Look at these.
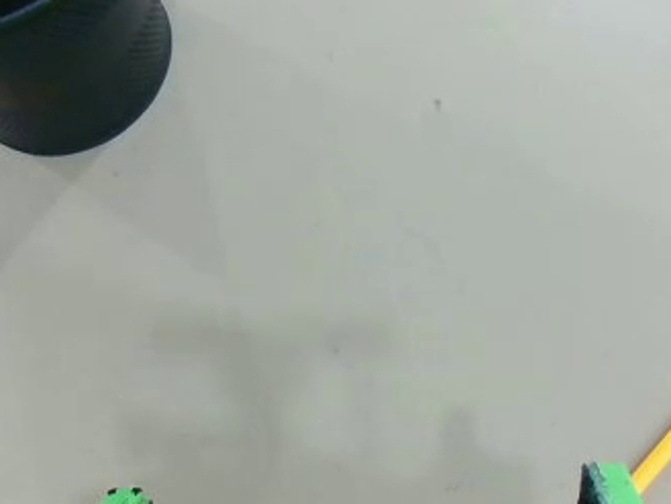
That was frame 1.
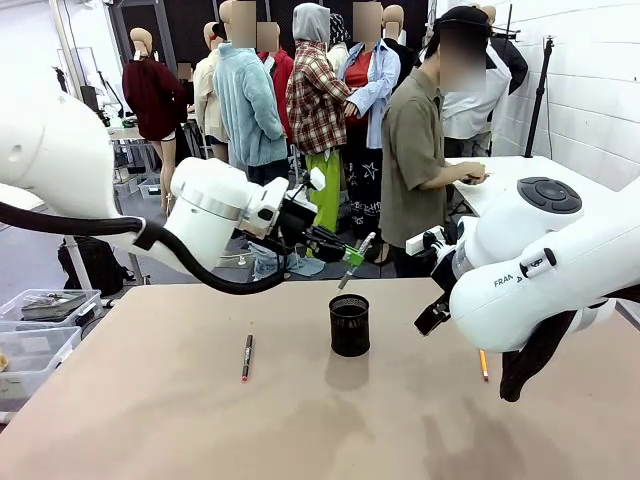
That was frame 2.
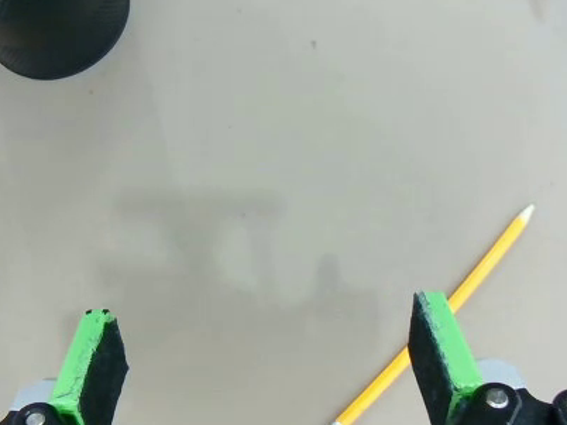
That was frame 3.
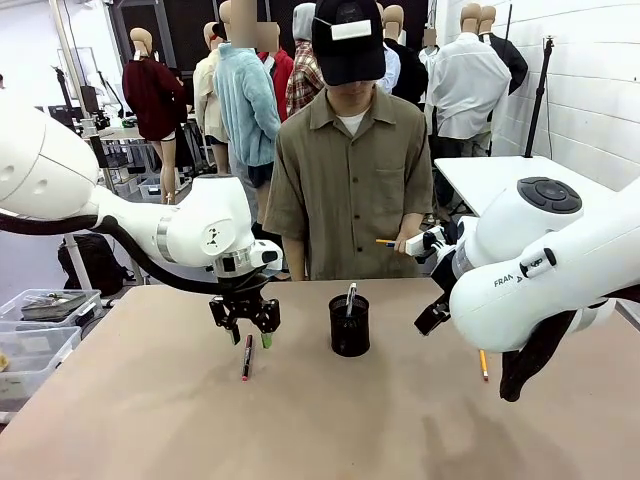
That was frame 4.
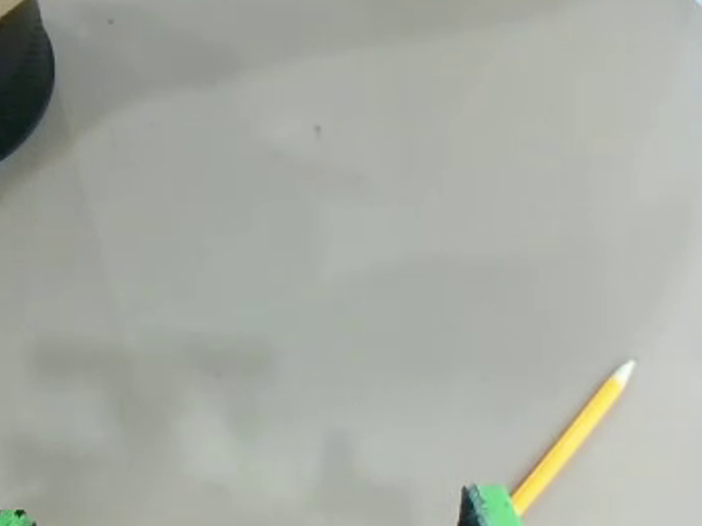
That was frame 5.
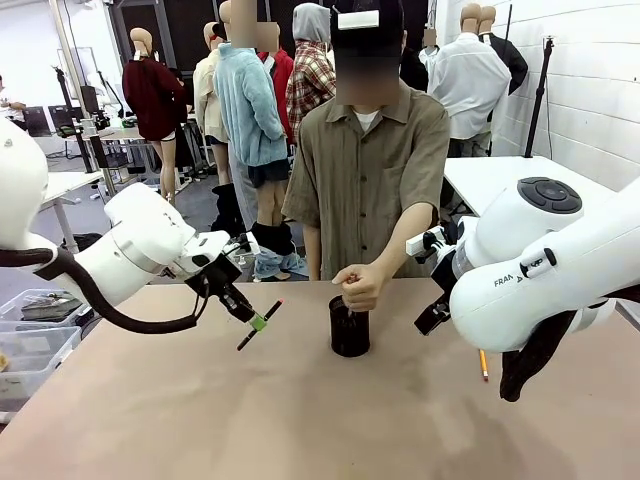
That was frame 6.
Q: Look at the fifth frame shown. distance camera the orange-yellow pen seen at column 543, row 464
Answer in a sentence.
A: It's roughly 26.4 cm from the lens.
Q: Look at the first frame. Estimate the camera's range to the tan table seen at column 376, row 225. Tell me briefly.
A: Roughly 25.6 cm.
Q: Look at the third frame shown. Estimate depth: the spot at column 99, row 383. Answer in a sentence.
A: I'd say 11.2 cm.
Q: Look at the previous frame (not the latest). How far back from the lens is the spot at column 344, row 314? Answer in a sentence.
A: That's 25.9 cm.
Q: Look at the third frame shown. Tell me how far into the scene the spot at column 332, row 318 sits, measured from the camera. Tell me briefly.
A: Roughly 25.4 cm.
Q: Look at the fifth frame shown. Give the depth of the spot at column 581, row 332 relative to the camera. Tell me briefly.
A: Estimated at 28.5 cm.
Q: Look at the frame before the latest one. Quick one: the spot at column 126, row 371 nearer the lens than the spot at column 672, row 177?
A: Yes
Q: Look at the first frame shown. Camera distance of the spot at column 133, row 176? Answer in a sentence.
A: The spot at column 133, row 176 sits about 25.0 cm away.
